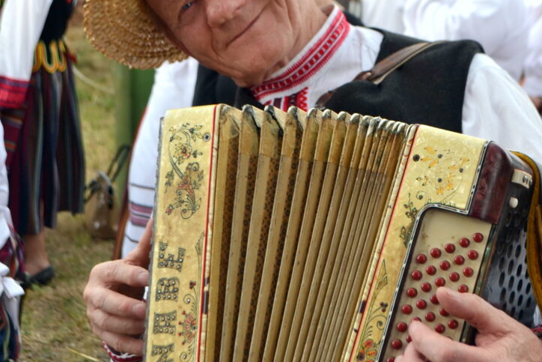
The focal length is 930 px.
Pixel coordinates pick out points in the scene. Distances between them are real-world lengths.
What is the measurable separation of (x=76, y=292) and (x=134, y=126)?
1.24m

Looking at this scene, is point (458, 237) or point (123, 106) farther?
point (123, 106)

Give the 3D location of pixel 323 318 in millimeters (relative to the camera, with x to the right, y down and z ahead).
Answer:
(75, 192, 1321)

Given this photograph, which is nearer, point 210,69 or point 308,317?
point 308,317

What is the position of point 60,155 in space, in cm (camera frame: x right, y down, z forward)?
(-116, -14, 528)

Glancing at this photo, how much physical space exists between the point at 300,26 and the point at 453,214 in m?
0.73

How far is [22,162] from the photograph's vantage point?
501 cm

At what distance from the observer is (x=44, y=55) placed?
5029mm

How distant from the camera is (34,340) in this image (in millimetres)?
4308

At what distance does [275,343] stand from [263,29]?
67 centimetres

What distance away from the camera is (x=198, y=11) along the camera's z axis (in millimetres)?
1798

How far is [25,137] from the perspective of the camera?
5.01 meters

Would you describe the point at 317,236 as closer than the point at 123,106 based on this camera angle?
Yes

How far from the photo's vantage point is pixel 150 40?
2062 mm

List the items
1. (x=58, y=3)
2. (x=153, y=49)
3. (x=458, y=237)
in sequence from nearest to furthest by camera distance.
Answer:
(x=458, y=237) → (x=153, y=49) → (x=58, y=3)

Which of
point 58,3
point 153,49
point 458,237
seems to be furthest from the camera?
point 58,3

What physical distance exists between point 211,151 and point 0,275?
1803 mm

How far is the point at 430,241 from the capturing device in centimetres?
122

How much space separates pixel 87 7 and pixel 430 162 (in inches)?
37.8

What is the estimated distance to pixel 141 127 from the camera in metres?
2.39

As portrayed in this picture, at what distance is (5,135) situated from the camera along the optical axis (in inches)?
193

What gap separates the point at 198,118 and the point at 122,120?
14.5ft

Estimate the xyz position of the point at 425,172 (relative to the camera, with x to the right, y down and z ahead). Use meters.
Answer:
(0.21, -0.01, 1.24)
